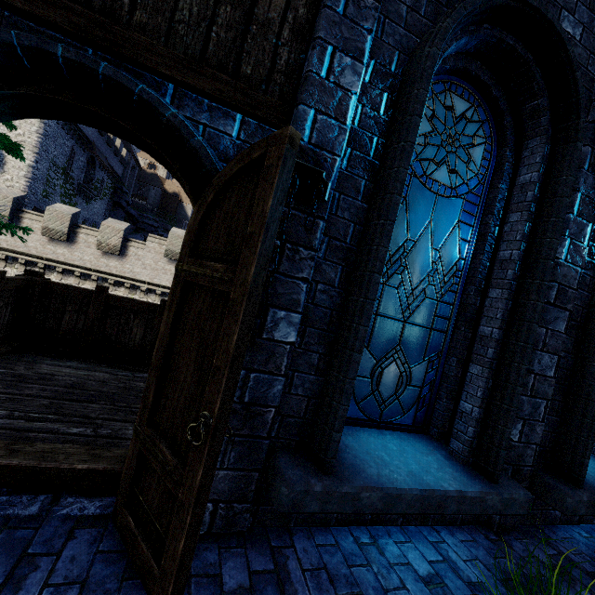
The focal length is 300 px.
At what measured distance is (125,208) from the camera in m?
45.4

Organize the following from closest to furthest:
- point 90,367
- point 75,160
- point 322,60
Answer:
point 322,60
point 90,367
point 75,160

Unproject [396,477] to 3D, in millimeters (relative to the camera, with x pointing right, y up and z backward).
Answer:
(795, -1444, -2389)

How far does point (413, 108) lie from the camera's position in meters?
2.20

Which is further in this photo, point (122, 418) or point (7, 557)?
point (122, 418)

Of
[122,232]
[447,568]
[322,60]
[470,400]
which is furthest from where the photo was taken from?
[122,232]

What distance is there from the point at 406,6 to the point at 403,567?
4442mm

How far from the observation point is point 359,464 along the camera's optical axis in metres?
2.41

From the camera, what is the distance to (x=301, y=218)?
2186 mm

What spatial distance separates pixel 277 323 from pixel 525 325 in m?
2.34

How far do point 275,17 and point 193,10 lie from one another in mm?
573

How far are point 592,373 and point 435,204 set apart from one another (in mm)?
2500

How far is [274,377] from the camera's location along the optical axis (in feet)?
7.25

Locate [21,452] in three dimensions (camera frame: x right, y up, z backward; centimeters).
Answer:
(-218, -123, -236)

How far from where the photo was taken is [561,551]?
3004 millimetres

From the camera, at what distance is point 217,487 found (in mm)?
2137

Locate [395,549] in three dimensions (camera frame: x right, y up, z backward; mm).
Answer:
(811, -2088, -2461)

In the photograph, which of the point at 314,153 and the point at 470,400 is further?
the point at 470,400

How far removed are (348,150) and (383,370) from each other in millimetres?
2098

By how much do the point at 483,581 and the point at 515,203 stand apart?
3.37 metres

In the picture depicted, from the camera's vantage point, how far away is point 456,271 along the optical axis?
326cm

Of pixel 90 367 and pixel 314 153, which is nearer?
pixel 314 153

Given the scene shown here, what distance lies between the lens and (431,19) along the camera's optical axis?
8.13ft
